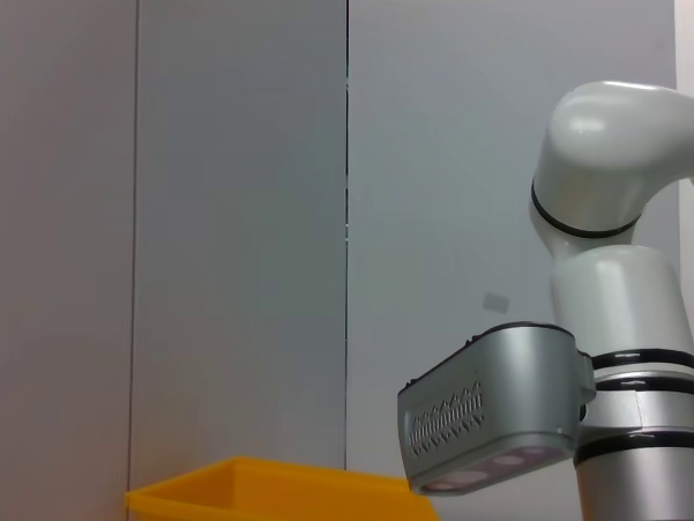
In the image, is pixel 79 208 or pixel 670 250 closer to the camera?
pixel 79 208

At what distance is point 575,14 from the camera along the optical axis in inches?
33.22

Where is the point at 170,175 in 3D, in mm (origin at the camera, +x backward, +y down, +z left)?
(-615, -75, 154)

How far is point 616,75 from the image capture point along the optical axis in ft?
2.725

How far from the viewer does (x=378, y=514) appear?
578 mm

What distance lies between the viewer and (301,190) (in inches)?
32.87

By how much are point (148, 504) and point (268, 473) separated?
0.129 metres

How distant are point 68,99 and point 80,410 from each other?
0.227 m

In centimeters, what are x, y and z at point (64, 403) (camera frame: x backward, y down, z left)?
(-50.7, 10.3, 20.2)

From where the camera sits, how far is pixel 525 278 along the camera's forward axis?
0.853 meters

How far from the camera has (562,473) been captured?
0.829 meters

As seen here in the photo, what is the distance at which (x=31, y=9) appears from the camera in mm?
483

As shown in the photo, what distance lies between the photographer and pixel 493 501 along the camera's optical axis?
855mm

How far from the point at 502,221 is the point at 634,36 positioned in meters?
0.256

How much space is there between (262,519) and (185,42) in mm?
413

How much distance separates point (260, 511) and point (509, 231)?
445mm

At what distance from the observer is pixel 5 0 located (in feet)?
1.520

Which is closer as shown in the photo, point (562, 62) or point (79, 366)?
point (79, 366)

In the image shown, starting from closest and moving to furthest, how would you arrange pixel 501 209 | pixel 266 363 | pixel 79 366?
pixel 79 366 → pixel 266 363 → pixel 501 209

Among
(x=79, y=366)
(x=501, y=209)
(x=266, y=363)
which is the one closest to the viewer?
(x=79, y=366)

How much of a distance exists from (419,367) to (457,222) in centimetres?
19.1

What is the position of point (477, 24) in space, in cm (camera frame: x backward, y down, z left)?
(-88.4, -29.4, -16.2)

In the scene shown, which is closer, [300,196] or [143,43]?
[143,43]
